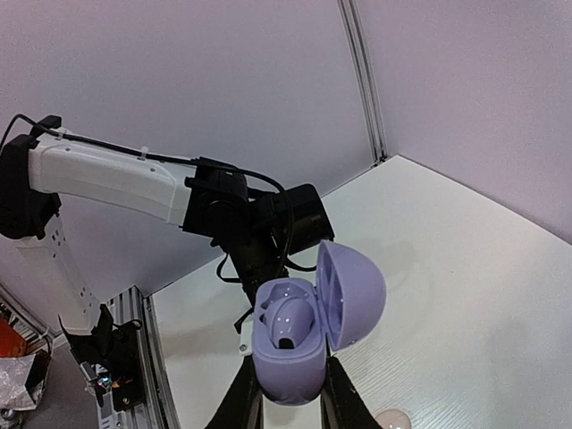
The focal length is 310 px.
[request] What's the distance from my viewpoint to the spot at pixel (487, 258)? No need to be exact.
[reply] The spot at pixel (487, 258) sits about 43 cm away.
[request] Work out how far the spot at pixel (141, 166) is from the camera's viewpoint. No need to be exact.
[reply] It's about 27 cm away.
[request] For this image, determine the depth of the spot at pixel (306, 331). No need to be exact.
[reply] 8 cm.
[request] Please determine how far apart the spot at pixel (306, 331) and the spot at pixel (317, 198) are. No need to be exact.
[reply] My estimate is 26 cm.
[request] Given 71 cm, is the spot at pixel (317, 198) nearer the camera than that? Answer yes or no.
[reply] yes
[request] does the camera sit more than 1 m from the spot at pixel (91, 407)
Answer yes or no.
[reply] no
